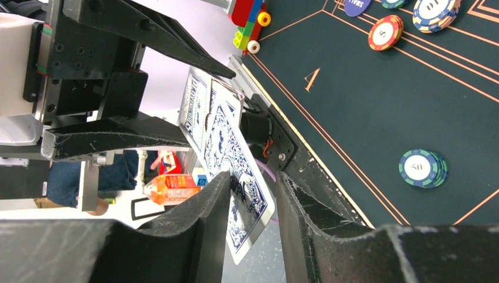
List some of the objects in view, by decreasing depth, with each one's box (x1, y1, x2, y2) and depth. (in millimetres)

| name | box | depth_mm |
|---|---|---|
| orange bottle | [144, 174, 201, 205] | 790 |
| colorful toy block | [233, 31, 250, 50] | 586 |
| colorful toy block | [249, 23, 262, 40] | 582 |
| colorful toy block | [242, 22, 255, 38] | 573 |

